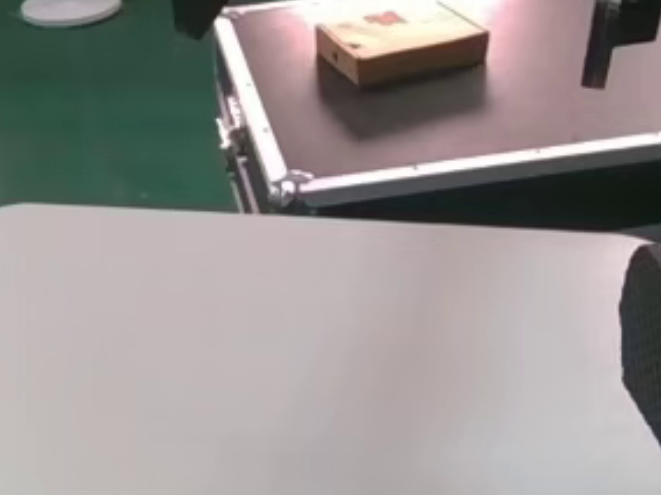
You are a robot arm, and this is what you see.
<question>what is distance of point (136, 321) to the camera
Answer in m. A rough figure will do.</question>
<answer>0.6 meters</answer>
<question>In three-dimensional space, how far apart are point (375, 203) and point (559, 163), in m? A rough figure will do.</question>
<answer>0.4 meters</answer>
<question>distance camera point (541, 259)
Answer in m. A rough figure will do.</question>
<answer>0.6 meters</answer>
